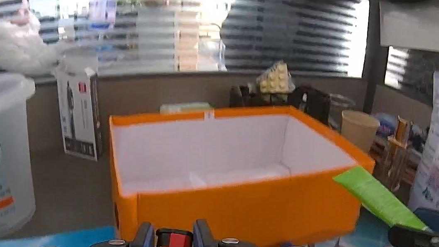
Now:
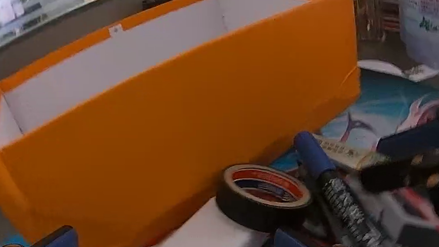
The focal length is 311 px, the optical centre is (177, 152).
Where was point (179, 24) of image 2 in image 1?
[253, 127]
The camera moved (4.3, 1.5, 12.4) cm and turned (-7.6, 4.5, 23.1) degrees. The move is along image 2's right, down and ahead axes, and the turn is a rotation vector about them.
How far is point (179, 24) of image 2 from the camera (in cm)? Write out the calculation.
Match in image 1: (253, 127)
Lens distortion: too large to triangulate
Estimated depth ≈ 34.9 cm
